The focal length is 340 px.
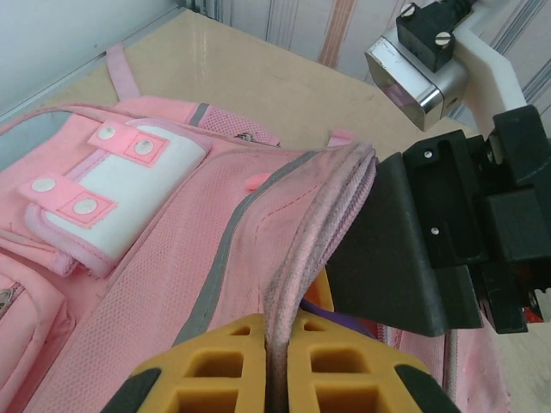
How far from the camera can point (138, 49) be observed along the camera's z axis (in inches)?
18.87

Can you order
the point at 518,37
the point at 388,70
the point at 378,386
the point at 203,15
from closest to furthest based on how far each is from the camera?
the point at 378,386 < the point at 388,70 < the point at 518,37 < the point at 203,15

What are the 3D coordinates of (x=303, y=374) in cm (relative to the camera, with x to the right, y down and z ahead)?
(0.6, 3.1, 6.1)

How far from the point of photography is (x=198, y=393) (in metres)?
0.06

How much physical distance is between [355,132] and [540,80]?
0.891ft

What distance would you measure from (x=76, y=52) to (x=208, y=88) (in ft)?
0.70

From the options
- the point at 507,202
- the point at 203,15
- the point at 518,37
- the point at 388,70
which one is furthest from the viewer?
the point at 203,15

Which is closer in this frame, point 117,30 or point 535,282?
point 535,282

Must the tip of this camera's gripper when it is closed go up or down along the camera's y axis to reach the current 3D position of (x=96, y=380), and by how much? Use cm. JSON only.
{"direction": "down", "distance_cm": 4.3}

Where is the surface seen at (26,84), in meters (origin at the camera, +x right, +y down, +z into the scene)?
(-0.320, -0.158, 0.434)

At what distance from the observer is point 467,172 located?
0.362ft

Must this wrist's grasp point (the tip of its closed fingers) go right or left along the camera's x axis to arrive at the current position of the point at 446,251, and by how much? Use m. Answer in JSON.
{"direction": "right", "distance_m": 0.053}

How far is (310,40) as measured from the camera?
56.4cm

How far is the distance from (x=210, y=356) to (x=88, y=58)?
1.692ft

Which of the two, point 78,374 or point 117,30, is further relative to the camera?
point 117,30

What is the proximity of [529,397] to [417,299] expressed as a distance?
0.28 m

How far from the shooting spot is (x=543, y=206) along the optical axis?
0.313 ft

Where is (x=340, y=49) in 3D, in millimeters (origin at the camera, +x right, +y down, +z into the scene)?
(112, -258, 552)

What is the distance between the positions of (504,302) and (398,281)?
0.114 feet

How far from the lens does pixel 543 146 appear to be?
100 mm

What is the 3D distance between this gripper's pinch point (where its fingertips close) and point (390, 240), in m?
0.04

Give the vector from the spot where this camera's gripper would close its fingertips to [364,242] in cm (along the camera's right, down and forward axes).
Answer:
(2.8, -2.3, 1.8)

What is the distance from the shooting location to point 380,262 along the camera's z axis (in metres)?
0.11

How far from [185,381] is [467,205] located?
0.10 m

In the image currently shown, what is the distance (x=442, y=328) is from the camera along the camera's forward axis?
0.335 ft

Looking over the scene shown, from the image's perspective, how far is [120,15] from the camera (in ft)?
1.74

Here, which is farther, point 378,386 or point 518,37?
point 518,37
